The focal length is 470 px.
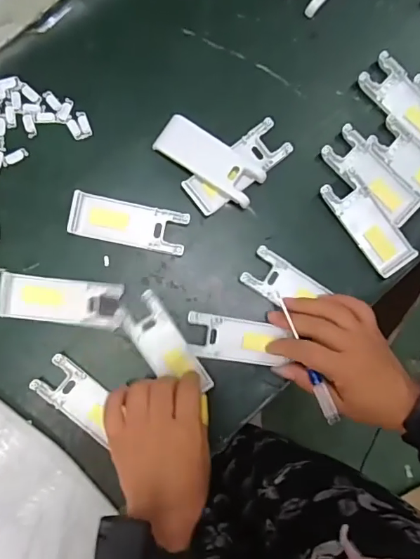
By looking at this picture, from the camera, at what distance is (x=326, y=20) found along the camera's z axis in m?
0.471

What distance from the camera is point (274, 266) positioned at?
445 millimetres

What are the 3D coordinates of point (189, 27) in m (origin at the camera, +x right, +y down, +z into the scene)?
(-0.019, -0.241, 0.463)

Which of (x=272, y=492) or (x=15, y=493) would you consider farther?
(x=272, y=492)

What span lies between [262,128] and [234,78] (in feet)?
0.197

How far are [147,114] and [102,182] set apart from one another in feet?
0.253

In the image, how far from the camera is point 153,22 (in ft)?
1.501

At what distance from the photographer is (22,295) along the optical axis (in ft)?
1.397

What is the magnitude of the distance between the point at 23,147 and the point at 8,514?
328 mm

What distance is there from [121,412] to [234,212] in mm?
210

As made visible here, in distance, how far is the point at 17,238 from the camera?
0.435 m

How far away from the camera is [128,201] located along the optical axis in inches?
17.49

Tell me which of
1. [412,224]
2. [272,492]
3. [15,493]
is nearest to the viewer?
[15,493]

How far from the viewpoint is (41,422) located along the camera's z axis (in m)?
0.422

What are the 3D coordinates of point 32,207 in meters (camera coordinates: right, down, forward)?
(-0.162, -0.065, 0.438)

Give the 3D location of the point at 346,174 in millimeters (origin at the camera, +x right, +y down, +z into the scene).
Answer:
(131, -99, 453)

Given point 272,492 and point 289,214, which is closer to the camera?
point 289,214

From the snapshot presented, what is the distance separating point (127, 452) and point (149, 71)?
345 mm

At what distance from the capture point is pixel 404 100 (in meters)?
0.470

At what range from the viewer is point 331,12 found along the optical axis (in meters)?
0.471

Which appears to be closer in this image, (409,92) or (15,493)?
(15,493)

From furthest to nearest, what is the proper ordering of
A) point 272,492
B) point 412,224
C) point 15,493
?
point 272,492 → point 412,224 → point 15,493

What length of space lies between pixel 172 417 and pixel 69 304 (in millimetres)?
144
